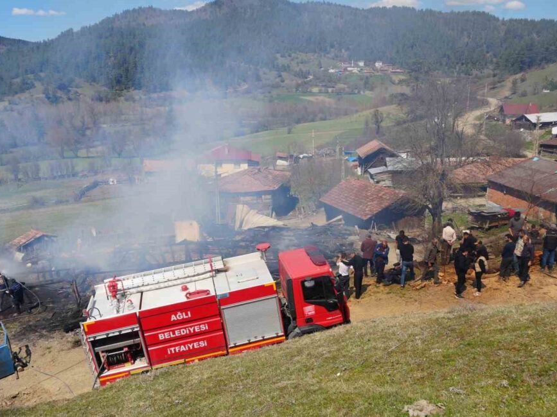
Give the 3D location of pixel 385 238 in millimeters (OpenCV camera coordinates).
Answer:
(5804, 1628, 23310)

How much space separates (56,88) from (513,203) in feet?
125

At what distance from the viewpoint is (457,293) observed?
11.8 meters

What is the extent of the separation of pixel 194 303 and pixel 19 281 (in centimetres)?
1311

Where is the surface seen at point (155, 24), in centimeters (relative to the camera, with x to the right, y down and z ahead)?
(-1206, -1803, 4103)

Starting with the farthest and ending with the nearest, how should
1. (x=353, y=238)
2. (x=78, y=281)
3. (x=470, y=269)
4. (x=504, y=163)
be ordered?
(x=504, y=163)
(x=353, y=238)
(x=78, y=281)
(x=470, y=269)

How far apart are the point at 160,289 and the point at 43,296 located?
9.11 m

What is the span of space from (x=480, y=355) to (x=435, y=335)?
4.32 ft

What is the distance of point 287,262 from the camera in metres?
10.9

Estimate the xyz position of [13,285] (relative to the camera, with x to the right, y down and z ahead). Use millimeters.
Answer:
(-9648, 2789, 15123)

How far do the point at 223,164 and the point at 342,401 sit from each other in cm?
4617

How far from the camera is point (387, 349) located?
760 cm

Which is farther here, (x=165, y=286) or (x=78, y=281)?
(x=78, y=281)

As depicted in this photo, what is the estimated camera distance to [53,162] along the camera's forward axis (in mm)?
55254

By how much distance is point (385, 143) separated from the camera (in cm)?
5566

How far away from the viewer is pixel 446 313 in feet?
30.5

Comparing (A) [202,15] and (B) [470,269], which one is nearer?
(B) [470,269]

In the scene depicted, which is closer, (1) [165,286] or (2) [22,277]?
(1) [165,286]

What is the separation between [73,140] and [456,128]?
42.6 metres

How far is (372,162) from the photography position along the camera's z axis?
48.6 meters

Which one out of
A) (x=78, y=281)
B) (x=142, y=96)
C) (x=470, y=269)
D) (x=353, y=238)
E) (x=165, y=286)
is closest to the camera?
(x=165, y=286)

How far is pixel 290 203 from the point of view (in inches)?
1499

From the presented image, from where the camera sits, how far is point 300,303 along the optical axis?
9997 millimetres
